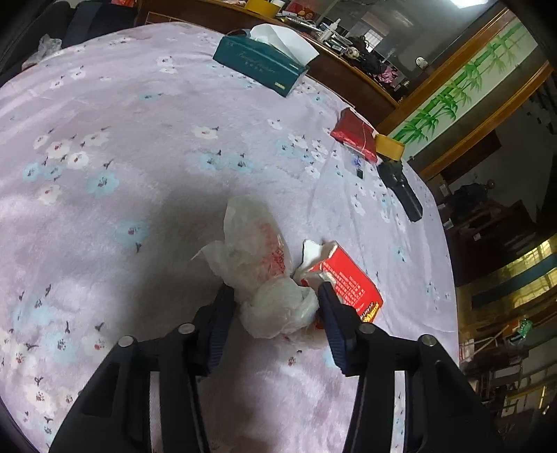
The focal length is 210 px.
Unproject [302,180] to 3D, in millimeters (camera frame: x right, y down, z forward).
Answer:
(25, -52, 210)

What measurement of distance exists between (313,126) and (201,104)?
0.16 meters

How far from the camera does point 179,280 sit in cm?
11.4

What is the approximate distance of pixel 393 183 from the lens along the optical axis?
310 mm

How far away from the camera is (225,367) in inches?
4.07

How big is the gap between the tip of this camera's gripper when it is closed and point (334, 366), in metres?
0.08

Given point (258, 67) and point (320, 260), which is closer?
point (320, 260)

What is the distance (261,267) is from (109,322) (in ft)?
0.30

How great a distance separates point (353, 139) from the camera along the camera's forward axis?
1.008 ft

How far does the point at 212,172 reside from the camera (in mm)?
160

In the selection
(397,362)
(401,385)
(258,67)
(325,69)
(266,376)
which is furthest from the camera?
(325,69)

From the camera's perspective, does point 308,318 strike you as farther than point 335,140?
No

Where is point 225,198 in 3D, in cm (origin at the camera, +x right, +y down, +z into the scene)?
(-3.9, -2.5, 15.6)

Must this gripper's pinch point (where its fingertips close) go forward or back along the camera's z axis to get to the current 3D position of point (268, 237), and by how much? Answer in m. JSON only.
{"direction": "back", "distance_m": 0.024}

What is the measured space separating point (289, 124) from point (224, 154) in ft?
0.40

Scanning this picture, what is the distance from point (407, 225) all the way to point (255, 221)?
29.4 centimetres

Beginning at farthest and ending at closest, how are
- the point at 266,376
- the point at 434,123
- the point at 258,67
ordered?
the point at 434,123
the point at 258,67
the point at 266,376

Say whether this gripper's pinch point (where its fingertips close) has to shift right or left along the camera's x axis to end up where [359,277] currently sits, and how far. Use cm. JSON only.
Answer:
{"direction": "right", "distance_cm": 6.6}

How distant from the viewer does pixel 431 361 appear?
50mm

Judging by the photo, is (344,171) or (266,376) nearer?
(266,376)

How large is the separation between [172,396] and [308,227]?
161mm

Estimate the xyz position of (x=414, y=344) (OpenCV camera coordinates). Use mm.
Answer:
(56, 46, 65)

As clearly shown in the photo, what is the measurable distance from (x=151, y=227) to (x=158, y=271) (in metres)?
0.03

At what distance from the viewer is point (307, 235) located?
0.589 ft

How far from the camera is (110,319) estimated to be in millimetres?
83

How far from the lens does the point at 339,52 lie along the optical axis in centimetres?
44.6

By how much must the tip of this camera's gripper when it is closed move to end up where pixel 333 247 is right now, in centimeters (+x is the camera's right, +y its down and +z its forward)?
(4.4, -2.2, 3.2)
